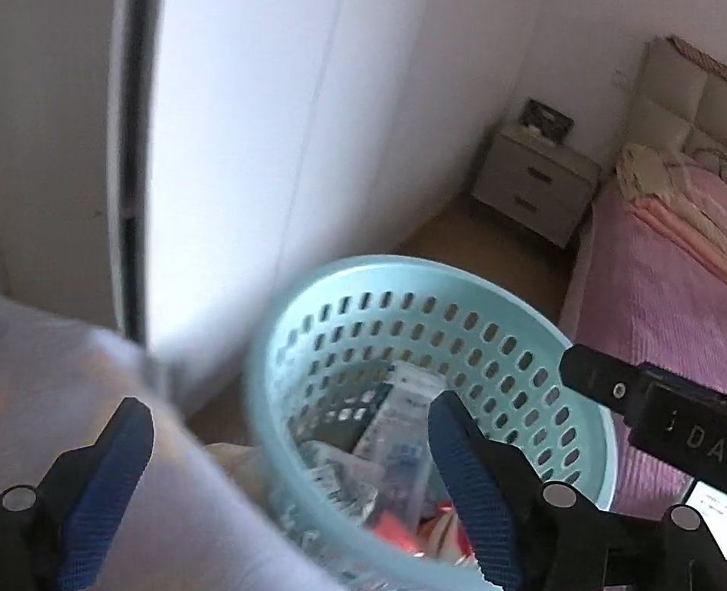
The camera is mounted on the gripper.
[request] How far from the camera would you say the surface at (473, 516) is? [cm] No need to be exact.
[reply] 9 cm from the camera.
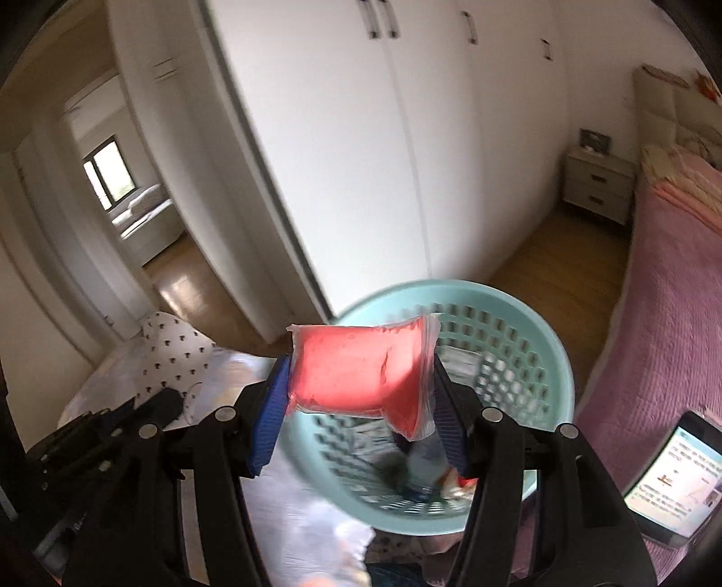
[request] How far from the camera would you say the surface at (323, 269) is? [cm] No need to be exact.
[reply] 59 cm from the camera.
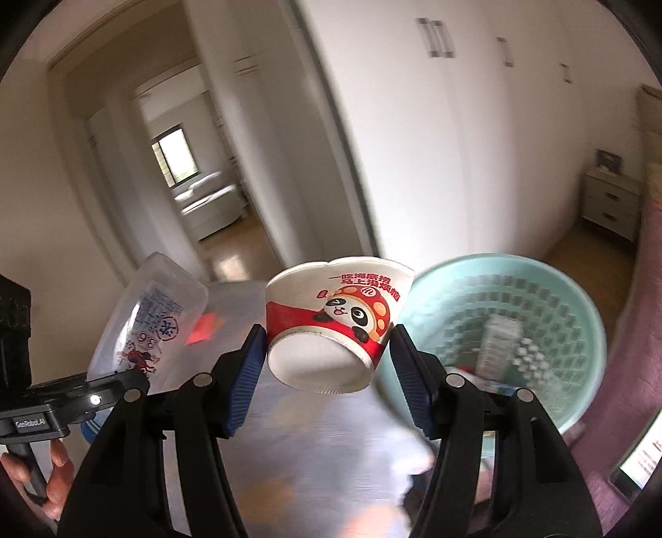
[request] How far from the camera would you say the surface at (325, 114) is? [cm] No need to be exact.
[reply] 47 cm from the camera.
